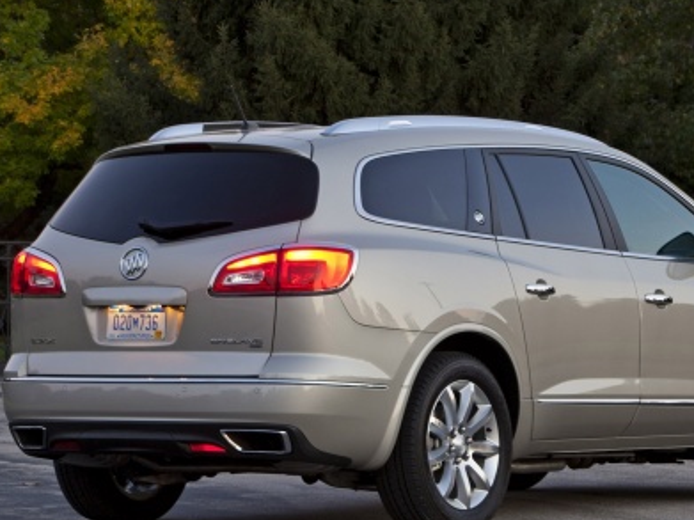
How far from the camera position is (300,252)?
403 inches

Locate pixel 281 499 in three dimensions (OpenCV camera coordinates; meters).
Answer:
(-0.34, 1.25, 12.57)

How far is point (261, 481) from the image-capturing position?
13.6m

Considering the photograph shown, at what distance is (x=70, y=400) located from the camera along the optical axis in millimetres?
10535

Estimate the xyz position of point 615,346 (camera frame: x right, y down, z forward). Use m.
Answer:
(1.29, 0.42, 11.57)

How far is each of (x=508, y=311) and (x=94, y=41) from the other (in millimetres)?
28136

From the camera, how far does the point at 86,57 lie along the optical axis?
3833 centimetres

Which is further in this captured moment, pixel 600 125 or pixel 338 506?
pixel 600 125

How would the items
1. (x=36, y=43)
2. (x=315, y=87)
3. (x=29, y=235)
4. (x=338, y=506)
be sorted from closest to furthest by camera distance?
(x=338, y=506) < (x=315, y=87) < (x=36, y=43) < (x=29, y=235)

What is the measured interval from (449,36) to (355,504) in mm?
22122

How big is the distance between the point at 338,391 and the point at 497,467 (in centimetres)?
109

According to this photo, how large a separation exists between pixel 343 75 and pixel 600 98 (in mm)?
5456

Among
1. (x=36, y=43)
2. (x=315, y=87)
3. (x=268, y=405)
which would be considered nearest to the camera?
(x=268, y=405)

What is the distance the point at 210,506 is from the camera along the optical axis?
40.0ft

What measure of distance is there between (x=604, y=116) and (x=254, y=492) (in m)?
23.4

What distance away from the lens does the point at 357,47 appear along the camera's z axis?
32.6 m

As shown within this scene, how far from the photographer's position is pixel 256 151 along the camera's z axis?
10739mm

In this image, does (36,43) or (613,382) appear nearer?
(613,382)

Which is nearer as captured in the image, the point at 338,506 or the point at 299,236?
the point at 299,236

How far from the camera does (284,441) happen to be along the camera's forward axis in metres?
10.1

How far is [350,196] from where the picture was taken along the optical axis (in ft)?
34.6

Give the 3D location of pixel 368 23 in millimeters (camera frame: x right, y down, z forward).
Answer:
(288, -3196, 32364)

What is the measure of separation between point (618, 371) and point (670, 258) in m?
0.80
